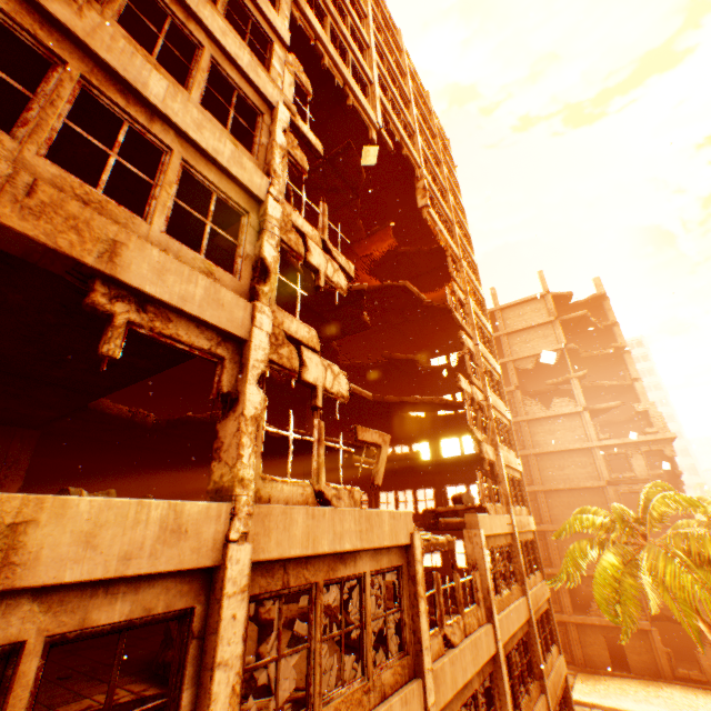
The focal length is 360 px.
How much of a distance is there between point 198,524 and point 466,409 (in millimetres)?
12908

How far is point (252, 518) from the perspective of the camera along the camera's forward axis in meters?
4.70

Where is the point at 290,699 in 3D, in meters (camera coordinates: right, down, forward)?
(-0.92, 4.86, 5.02)

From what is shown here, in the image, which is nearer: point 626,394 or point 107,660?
point 107,660

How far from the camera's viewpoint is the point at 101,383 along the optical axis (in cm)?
763

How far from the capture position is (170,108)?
5434 mm

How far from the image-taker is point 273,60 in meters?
8.88

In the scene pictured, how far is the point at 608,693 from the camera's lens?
878 inches

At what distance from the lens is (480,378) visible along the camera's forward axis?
18.6 m

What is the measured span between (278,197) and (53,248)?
4.41 m

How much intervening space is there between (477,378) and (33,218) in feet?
58.4

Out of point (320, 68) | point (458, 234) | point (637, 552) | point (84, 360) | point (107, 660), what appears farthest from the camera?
point (458, 234)

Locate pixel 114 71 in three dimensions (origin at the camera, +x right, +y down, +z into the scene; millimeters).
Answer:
(-3259, -3846, 4816)

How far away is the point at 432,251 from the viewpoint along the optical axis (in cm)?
2166

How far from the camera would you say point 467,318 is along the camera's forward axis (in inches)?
788

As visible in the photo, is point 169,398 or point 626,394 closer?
point 169,398

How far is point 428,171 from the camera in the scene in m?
21.9

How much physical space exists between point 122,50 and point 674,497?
71.7 feet

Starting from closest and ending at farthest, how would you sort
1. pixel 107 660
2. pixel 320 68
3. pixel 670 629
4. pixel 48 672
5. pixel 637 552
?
pixel 48 672
pixel 107 660
pixel 320 68
pixel 637 552
pixel 670 629

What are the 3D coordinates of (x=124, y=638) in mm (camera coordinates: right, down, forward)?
(-2220, 2723, 3424)

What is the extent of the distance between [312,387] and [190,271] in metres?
3.02

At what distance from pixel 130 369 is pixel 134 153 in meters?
3.90

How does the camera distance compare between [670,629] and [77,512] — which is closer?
[77,512]
